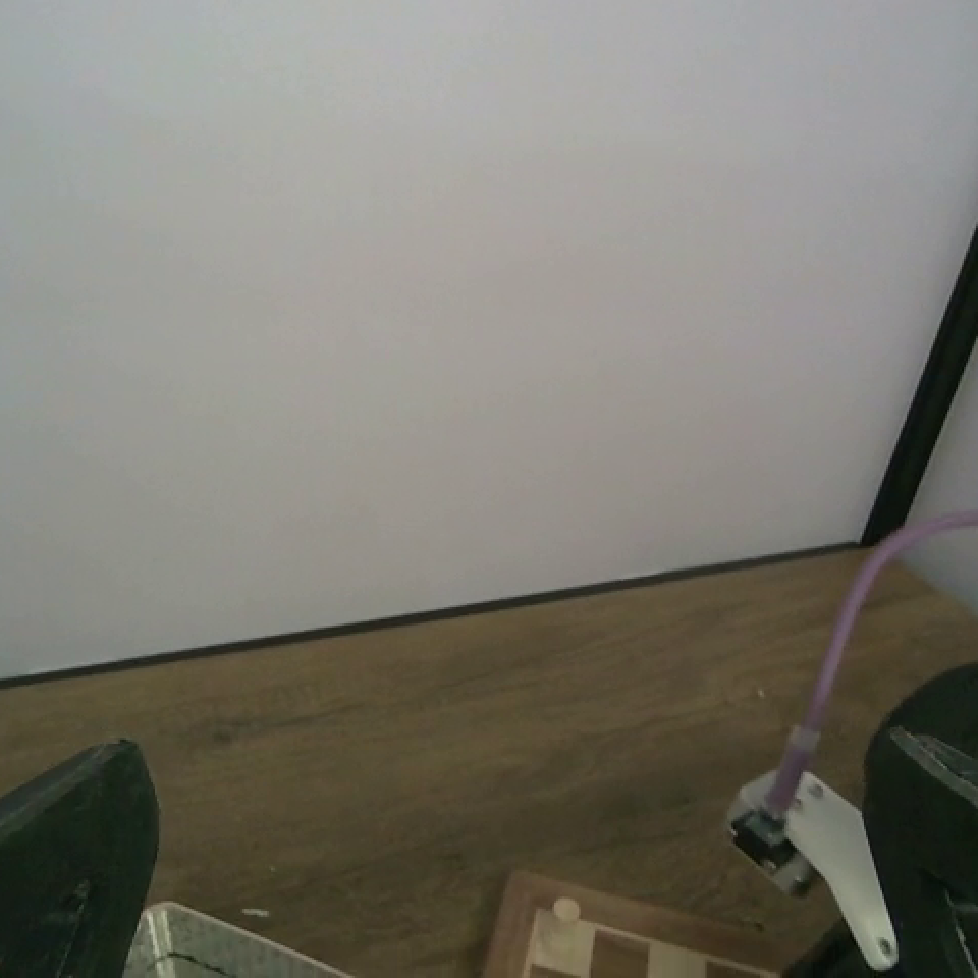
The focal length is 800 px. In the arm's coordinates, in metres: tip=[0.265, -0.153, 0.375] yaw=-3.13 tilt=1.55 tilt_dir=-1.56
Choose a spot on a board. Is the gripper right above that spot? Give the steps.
Board: pixel (555, 928)
Spot straight below the gripper: below the image
Error right in the image ≈ 0.064 m
Error up in the image ≈ 0.219 m
Image right, in the arm's axes = (cos(yaw), sin(yaw)) = (cos(-3.13), sin(-3.13)) = (-1.000, -0.012)
Image up, in the arm's axes = (-sin(yaw), cos(yaw)) = (0.012, -1.000)
Move = error right × image right + error up × image up = 0.064 × (-1.000, -0.012) + 0.219 × (0.012, -1.000) = (-0.061, -0.220) m
Target = tip + move = (0.265, -0.153) + (-0.061, -0.220) = (0.204, -0.373) m
Distance to move = √((-0.061)² + (-0.220)²) = 0.228 m
Lined up (within 0.02 m)? 0.228 ≥ 0.02, so no
